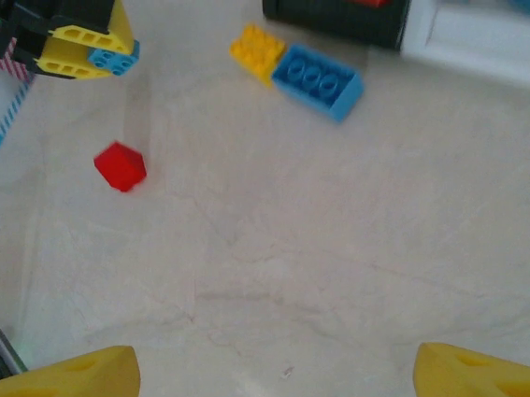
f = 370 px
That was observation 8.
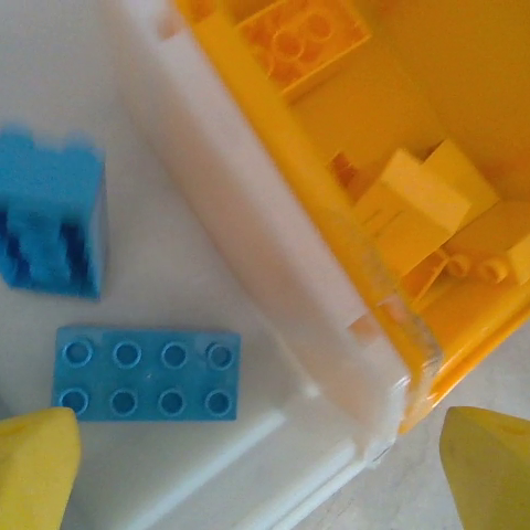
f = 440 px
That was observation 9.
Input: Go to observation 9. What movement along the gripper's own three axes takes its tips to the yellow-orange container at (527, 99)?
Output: The displacement from the fingertips to the yellow-orange container at (527, 99) in the end-effector frame is 102 millimeters right, 58 millimeters up and 105 millimeters forward.
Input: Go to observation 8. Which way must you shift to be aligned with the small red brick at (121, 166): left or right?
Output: Aligning the TCP with the small red brick at (121, 166) requires a shift to the left.
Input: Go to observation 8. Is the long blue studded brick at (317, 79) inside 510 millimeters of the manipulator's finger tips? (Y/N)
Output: Y
